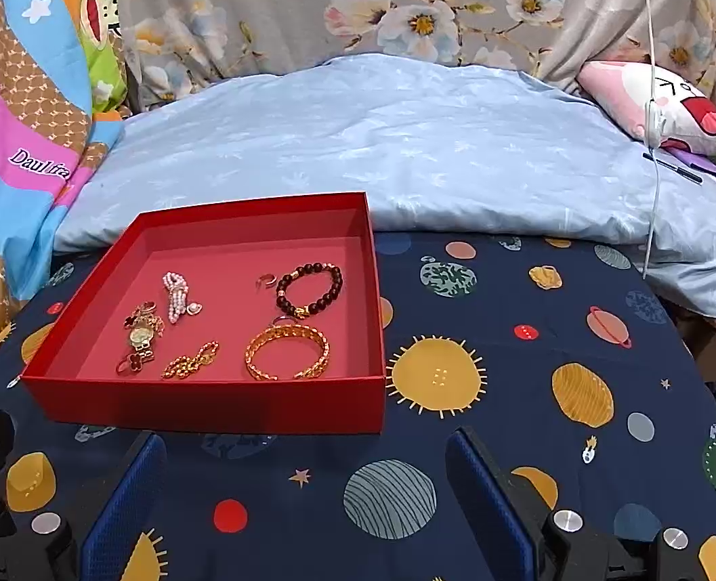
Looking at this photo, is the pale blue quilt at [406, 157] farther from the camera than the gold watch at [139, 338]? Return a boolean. True
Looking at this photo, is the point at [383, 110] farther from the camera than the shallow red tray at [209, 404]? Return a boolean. True
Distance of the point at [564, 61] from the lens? Somewhere near 93.3 cm.
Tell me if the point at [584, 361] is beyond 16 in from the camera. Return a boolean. False
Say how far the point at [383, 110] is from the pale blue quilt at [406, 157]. Looks like 27.4 cm.
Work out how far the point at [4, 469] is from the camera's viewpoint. I'd say 19.5 cm.
